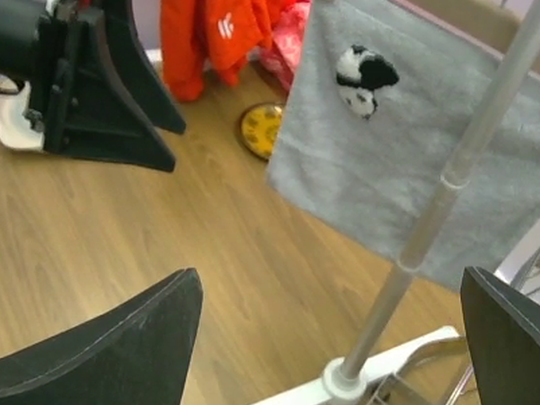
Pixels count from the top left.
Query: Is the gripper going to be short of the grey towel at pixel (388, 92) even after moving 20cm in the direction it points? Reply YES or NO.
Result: YES
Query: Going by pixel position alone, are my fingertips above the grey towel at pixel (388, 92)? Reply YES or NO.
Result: NO
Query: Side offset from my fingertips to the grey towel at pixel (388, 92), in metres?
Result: right: 0.039m
